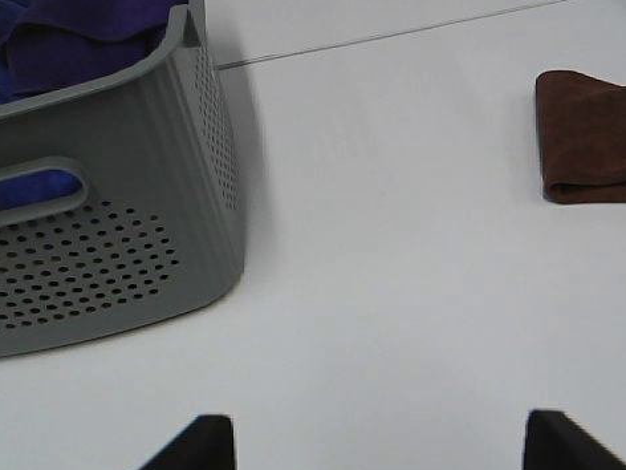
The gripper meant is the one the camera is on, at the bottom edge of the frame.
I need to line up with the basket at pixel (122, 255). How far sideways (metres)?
Probably 0.153 m left.
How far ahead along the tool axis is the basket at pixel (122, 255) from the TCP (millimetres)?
289 mm.
